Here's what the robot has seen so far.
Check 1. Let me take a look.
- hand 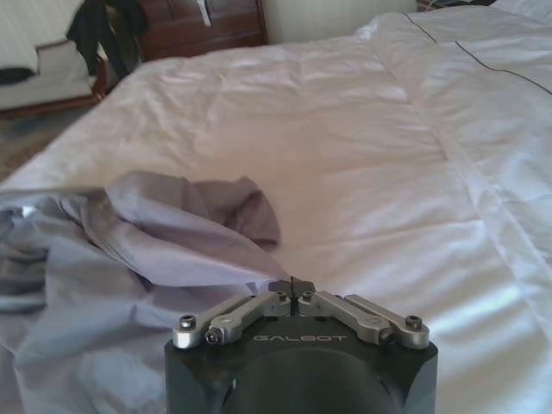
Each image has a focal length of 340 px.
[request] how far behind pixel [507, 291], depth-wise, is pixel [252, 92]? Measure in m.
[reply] 0.717 meters
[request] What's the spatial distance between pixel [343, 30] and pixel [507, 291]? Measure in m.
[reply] 3.491 meters
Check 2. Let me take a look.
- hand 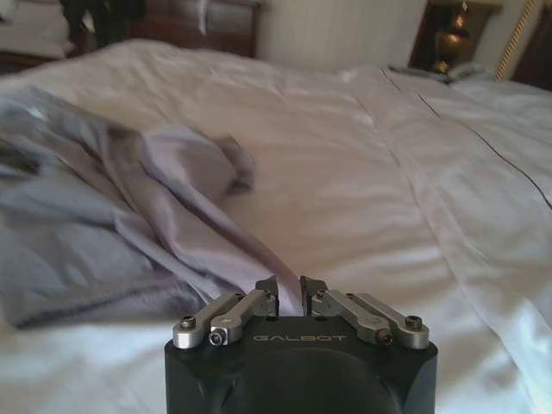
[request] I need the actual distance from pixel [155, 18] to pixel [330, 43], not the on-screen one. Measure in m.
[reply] 1.711 meters
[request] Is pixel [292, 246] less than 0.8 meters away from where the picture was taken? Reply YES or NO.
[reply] YES
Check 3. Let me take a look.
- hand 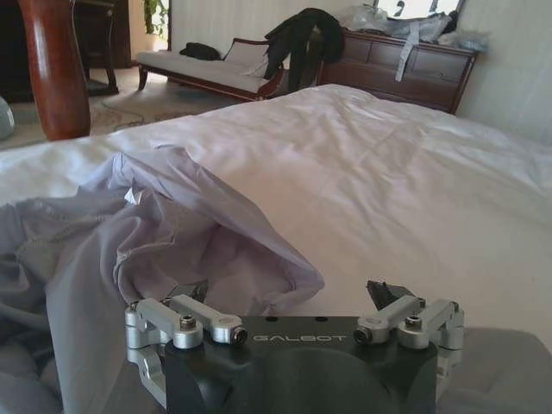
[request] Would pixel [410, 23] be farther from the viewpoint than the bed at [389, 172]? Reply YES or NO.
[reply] YES
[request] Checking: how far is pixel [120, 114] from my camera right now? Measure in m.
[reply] 2.824 meters
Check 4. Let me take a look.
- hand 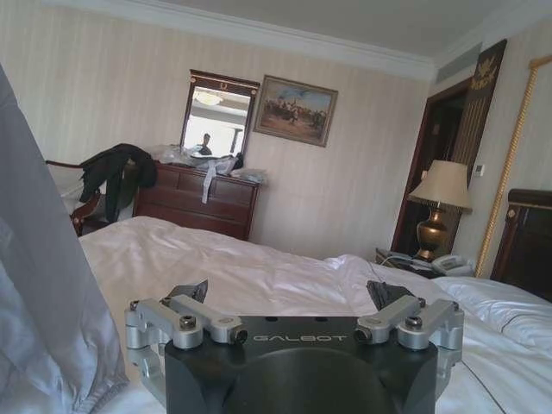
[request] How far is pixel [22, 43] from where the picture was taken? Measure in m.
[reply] 3.640 meters
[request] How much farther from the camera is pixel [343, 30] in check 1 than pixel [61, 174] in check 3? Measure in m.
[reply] 2.853 meters
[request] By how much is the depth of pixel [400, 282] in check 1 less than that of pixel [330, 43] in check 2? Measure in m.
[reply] 3.055 meters
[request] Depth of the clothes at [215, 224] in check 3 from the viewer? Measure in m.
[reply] 0.317 meters
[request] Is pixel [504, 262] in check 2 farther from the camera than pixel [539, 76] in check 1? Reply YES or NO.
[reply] NO
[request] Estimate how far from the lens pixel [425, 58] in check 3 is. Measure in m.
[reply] 2.532 meters
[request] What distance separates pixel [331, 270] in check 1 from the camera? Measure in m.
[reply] 0.446 meters
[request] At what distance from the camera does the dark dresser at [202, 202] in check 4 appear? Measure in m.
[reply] 3.292 meters
